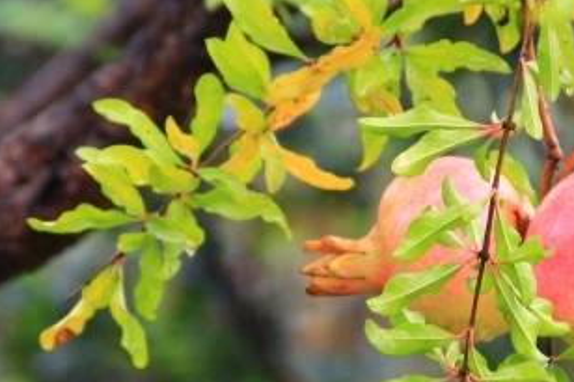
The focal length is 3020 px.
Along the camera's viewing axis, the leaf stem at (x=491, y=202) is 4 feet out.
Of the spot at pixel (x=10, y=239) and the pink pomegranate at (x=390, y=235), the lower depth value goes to the pink pomegranate at (x=390, y=235).
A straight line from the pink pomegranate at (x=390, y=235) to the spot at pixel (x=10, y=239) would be 1 foot long.
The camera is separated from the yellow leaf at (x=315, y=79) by 4 feet.
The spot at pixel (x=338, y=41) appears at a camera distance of 4 feet.
